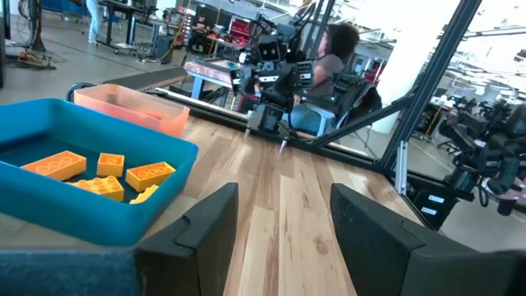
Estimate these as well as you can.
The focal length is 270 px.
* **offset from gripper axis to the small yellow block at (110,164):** left 9 inches, down 4 inches
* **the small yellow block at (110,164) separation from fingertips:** 14 inches
